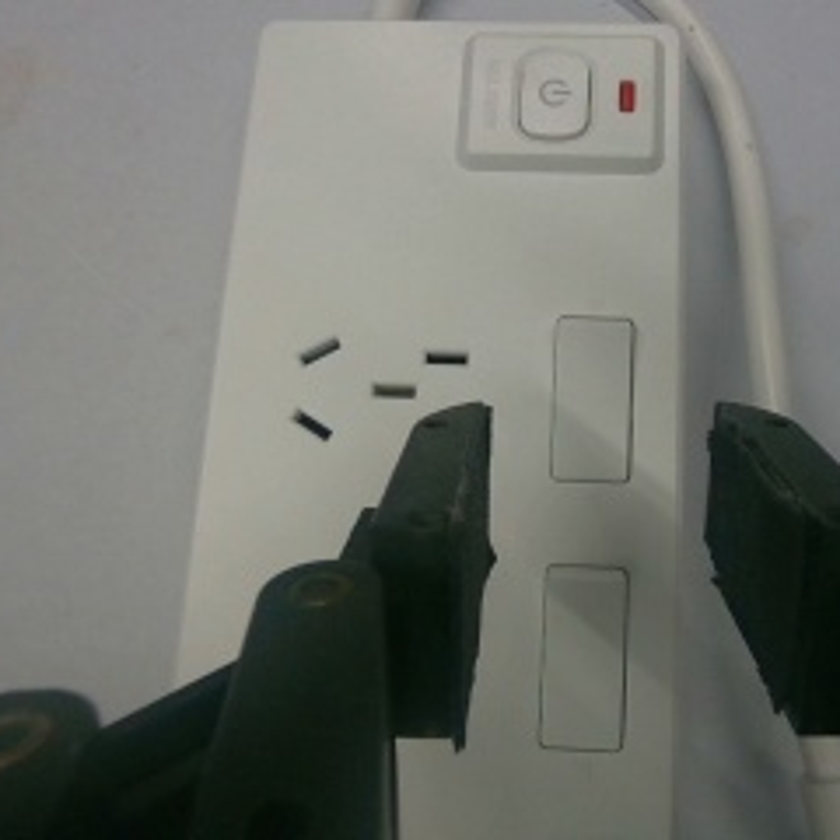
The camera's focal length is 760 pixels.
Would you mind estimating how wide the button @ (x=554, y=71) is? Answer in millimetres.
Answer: 13
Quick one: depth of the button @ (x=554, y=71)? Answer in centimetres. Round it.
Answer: 14
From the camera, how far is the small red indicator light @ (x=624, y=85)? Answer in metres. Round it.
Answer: 0.14
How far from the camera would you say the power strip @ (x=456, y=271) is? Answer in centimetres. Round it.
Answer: 14
